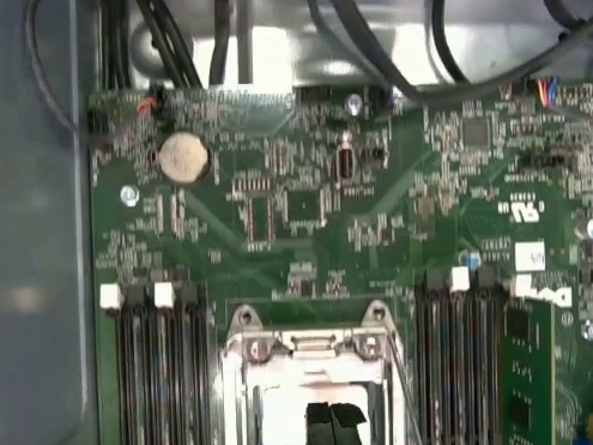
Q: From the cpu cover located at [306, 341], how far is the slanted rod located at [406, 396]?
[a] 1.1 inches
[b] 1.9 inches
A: b
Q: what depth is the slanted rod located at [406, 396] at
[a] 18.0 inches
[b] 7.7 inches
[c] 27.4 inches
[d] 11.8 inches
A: b
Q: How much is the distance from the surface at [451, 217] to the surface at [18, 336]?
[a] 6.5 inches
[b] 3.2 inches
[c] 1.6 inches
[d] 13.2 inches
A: a
